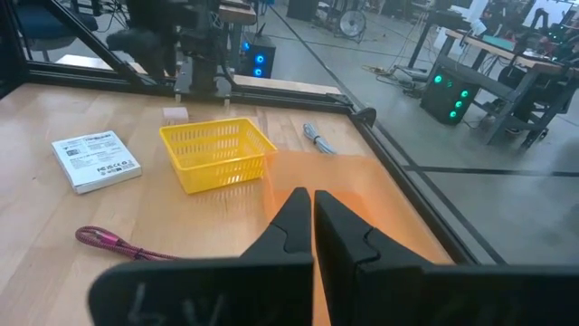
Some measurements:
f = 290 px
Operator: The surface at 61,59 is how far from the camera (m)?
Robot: 0.687
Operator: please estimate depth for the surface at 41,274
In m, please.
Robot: 0.288
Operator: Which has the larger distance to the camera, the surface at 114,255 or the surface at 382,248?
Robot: surface at 114,255
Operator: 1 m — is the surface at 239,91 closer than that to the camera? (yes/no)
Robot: Yes.
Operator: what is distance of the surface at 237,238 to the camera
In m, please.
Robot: 0.374
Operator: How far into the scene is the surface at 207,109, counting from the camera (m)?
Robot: 0.647
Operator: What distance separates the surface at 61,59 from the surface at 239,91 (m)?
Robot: 0.421
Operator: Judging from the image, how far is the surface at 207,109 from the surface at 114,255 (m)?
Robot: 0.395
